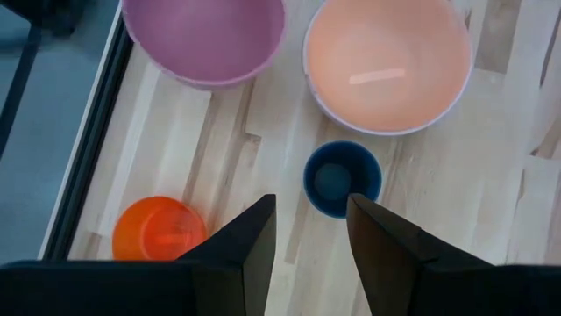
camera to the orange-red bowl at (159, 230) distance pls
40.0 cm
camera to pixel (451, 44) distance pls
31.0 cm
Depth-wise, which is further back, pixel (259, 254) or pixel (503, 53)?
pixel (503, 53)
